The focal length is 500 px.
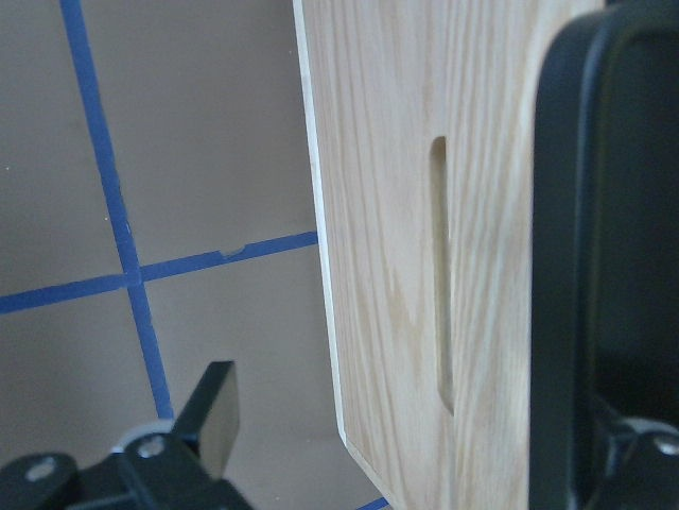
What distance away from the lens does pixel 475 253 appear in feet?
0.603

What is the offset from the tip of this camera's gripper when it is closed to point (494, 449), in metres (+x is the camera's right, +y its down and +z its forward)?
(0.047, 0.039, 0.038)

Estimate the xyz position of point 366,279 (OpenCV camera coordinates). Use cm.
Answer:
(1.0, 1.5, 28.2)

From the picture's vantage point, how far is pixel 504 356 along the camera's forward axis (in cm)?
18.0

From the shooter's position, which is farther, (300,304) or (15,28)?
(300,304)

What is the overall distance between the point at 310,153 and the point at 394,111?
119 mm

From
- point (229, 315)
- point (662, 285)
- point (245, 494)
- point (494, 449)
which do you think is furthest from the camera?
point (245, 494)

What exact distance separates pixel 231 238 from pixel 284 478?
188 mm

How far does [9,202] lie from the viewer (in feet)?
0.877

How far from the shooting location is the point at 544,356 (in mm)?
113

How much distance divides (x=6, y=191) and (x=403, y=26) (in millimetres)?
224

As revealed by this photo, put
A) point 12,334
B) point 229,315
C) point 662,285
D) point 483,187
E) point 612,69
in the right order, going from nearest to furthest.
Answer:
point 612,69 → point 662,285 → point 483,187 → point 12,334 → point 229,315

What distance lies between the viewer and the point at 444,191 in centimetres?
19.9

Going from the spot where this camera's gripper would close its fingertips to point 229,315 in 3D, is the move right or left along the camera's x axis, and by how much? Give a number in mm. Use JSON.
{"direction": "left", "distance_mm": 90}

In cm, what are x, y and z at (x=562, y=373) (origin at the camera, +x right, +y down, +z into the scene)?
(4.7, 2.6, 10.8)

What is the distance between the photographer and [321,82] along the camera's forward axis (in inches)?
11.37

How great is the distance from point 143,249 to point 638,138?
0.265 m

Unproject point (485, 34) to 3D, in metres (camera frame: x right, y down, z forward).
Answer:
(0.044, -0.070, 0.158)

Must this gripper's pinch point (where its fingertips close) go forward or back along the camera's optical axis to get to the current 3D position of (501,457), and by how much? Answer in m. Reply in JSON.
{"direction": "forward", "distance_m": 0.035}

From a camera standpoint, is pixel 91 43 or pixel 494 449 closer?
pixel 494 449

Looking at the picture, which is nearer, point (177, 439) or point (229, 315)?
point (177, 439)

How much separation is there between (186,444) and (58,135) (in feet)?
0.759

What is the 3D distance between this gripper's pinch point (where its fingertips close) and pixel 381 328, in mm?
115

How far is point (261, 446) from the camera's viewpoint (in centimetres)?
36.0

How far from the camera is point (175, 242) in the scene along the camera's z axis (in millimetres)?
307

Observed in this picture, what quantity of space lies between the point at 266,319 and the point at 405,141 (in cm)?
17.8

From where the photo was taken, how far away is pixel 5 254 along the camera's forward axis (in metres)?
0.272
